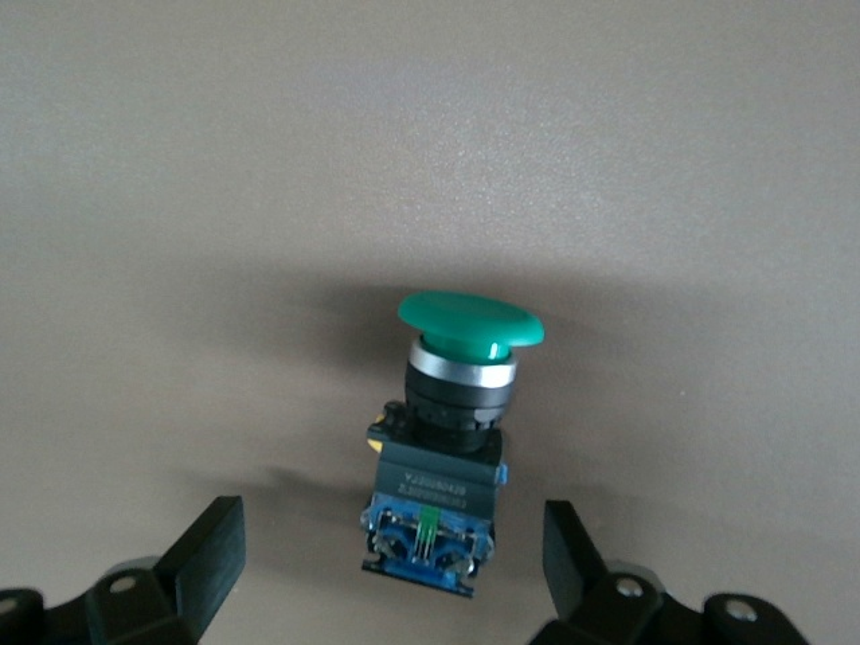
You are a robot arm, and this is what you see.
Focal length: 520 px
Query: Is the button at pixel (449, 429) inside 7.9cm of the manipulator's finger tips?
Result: Yes
